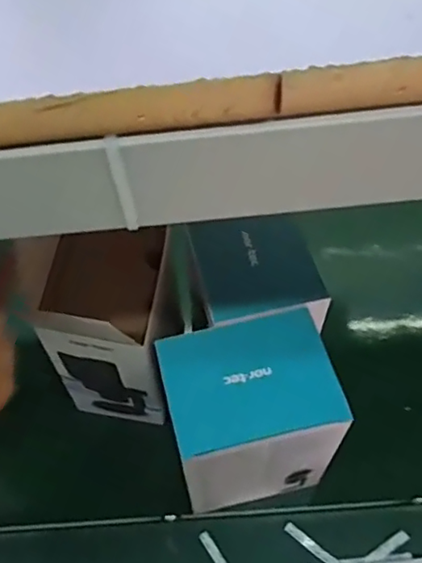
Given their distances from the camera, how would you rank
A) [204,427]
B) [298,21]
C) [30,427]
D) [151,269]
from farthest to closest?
[30,427] → [151,269] → [204,427] → [298,21]

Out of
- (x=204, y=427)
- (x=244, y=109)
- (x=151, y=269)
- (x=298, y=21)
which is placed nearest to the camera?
(x=244, y=109)

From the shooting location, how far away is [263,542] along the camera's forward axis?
65.6 cm

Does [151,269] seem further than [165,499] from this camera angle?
No

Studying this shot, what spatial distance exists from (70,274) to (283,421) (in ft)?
0.832

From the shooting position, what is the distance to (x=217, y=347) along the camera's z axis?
54.7 centimetres

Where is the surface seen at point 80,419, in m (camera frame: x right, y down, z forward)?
(-0.175, 0.184, 0.769)

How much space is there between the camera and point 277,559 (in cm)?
64.7

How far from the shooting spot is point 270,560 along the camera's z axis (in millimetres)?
647

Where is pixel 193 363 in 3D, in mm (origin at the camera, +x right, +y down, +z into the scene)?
(-17, 75, 535)

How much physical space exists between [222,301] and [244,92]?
1.373ft

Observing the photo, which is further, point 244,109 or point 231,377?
point 231,377

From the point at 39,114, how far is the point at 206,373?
395 millimetres

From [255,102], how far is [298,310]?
0.414 metres

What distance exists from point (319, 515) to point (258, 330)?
0.260 meters

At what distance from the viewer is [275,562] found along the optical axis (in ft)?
2.119

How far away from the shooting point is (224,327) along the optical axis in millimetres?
559

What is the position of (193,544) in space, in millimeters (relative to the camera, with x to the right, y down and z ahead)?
(-21, 296, 659)

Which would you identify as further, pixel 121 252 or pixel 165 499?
pixel 165 499

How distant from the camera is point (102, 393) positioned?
2.221 feet

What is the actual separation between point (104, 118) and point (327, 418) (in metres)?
0.399

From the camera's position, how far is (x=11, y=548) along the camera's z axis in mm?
714

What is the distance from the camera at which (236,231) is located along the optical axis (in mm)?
608
